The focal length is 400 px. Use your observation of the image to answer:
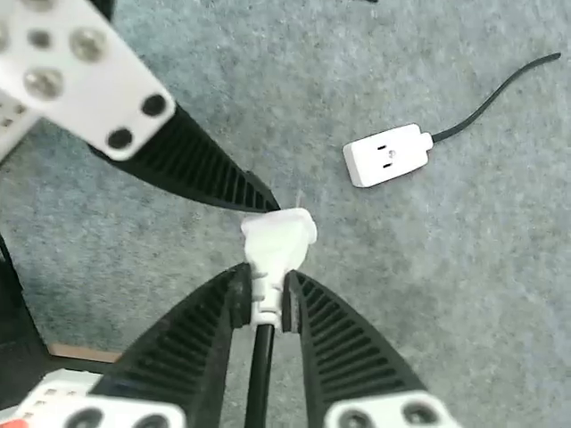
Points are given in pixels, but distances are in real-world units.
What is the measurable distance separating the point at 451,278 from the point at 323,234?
105 mm

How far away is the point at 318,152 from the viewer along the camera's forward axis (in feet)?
0.874

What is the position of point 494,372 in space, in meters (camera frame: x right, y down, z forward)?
(0.156, 0.123, 0.314)

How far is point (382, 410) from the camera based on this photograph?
0.076 meters

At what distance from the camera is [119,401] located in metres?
0.074

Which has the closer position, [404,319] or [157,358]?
[157,358]

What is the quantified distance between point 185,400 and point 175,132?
6.9 cm

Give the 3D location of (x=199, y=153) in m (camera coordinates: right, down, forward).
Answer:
(-0.028, -0.018, 0.120)

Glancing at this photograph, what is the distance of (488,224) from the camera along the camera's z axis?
301mm

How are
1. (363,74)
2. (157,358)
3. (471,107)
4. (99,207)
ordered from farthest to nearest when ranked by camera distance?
(471,107) > (363,74) > (99,207) > (157,358)

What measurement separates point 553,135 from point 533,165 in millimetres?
29

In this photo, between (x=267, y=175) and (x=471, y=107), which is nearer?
(x=267, y=175)

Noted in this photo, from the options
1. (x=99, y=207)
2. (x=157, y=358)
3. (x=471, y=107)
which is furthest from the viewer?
(x=471, y=107)

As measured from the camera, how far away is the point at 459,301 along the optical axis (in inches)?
11.86

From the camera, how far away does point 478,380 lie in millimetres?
311

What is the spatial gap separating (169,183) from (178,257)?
147 mm

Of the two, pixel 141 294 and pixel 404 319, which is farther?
pixel 404 319

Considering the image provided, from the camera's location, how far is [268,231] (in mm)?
133

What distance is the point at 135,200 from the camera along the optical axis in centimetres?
24.4

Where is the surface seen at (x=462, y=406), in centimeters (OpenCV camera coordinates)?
(12.9, 14.7, 31.0)

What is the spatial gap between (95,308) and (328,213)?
158 mm

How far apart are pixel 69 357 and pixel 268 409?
13.2 centimetres

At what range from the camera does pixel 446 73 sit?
28.2 centimetres
